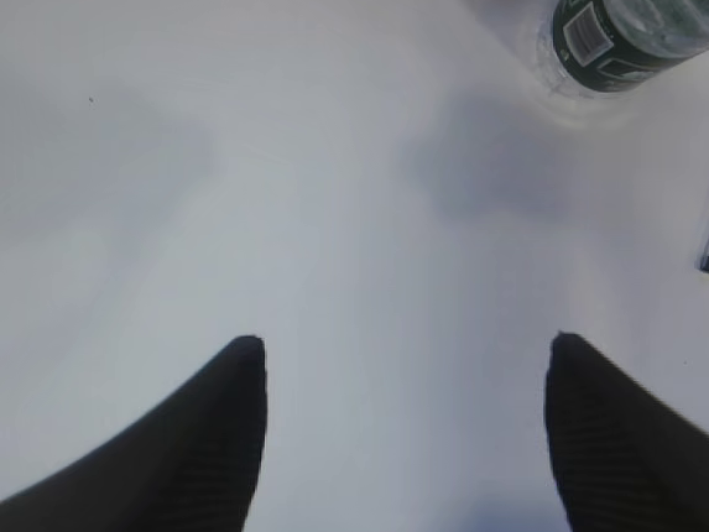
Which side should the bottle be moved toward, right or left in this photo, to come in line with the gripper?
(a) right
(b) left
(b) left
Along the gripper's pointing axis, does a displacement of 20 cm bring the fingertips beyond the plane level with the bottle?
(a) No
(b) Yes
(b) Yes
